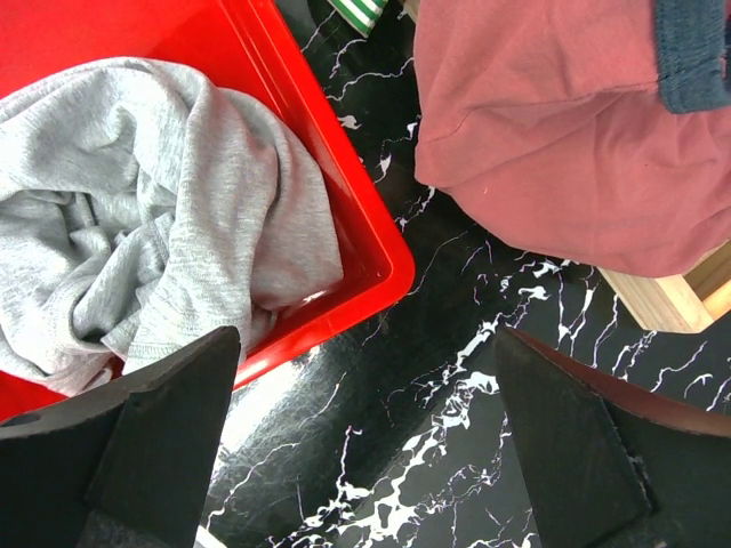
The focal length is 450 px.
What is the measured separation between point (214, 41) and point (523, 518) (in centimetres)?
41.8

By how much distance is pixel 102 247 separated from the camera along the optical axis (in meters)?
0.27

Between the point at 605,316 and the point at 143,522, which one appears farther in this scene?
the point at 605,316

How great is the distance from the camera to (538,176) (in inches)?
9.39

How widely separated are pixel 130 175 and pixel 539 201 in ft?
0.80

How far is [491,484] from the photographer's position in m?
0.33

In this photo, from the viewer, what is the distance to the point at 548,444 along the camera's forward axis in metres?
0.10

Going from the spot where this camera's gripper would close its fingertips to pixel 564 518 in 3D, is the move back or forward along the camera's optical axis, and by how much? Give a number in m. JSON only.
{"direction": "back", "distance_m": 0.053}

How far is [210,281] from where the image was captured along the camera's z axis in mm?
214

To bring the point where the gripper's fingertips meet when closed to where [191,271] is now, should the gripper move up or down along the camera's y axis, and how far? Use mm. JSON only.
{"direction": "up", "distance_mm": 23}

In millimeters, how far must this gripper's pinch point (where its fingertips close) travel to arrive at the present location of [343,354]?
180

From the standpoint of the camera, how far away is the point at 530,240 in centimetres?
27.1

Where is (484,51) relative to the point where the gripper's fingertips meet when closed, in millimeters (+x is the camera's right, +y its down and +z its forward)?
(45, -105, 17)

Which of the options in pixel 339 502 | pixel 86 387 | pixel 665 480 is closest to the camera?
pixel 665 480

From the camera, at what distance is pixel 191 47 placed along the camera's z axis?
32.3cm

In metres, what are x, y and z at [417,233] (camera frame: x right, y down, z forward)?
(0.035, -0.034, 0.332)

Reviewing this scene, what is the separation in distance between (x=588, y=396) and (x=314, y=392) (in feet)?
0.84

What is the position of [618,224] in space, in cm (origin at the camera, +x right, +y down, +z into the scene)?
(14.2, -3.1, 25.3)

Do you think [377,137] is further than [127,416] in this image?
Yes

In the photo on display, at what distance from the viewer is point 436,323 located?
329 millimetres

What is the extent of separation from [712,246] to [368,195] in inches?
8.75

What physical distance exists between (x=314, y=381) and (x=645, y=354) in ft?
0.82

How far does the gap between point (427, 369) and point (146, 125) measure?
240mm

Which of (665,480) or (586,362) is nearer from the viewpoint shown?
(665,480)

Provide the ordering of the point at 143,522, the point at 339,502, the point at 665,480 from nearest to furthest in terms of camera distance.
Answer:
the point at 665,480, the point at 143,522, the point at 339,502

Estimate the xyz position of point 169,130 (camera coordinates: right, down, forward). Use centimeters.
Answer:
(-11.2, -8.3, 24.9)

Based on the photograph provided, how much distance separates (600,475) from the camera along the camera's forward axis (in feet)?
0.27
